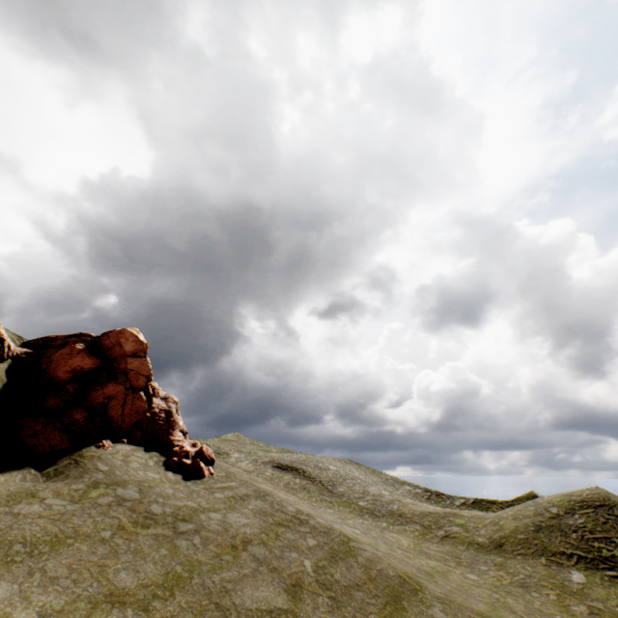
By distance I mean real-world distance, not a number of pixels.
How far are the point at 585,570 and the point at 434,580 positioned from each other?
13537mm

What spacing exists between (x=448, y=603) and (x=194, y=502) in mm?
12833

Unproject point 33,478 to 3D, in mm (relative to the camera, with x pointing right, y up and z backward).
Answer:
(-13041, -8017, -14617)

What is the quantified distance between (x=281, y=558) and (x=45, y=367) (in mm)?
19287

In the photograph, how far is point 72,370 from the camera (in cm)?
2059

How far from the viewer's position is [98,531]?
1215cm

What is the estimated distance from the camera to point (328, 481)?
39281 mm

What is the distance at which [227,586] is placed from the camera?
11.5 m

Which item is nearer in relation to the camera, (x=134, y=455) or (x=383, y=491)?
(x=134, y=455)

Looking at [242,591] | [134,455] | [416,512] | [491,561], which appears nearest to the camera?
[242,591]

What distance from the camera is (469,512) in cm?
3294

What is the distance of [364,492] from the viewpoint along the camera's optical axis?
36656 mm

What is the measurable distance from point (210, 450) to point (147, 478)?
17.8ft

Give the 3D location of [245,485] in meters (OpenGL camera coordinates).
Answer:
(-4.17, -11.61, -20.36)

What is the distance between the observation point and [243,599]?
36.7 ft

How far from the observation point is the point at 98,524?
41.0 ft

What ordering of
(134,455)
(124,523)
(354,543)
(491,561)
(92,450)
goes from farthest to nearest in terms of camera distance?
(491,561) → (134,455) → (92,450) → (354,543) → (124,523)

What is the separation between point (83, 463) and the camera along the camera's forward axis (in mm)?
16484

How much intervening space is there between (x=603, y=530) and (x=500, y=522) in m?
7.10

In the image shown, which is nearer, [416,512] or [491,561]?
[491,561]

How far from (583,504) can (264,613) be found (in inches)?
1193

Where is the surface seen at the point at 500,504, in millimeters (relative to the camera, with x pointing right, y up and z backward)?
(29252, -29841, -47156)
